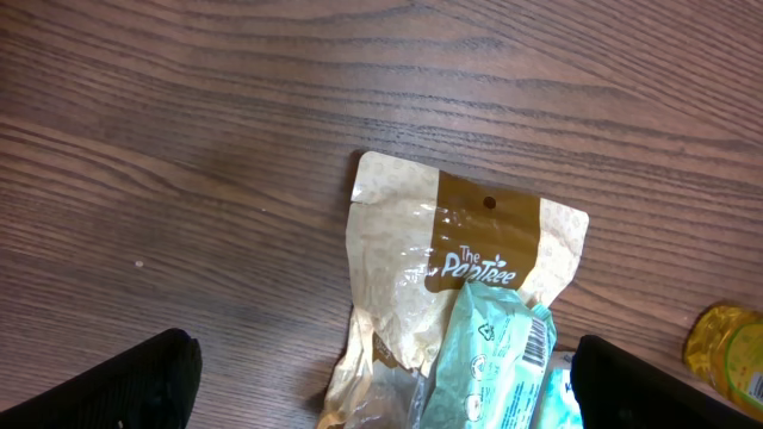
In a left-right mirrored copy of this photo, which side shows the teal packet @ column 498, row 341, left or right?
Left
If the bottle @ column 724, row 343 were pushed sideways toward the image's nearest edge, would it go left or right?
Right
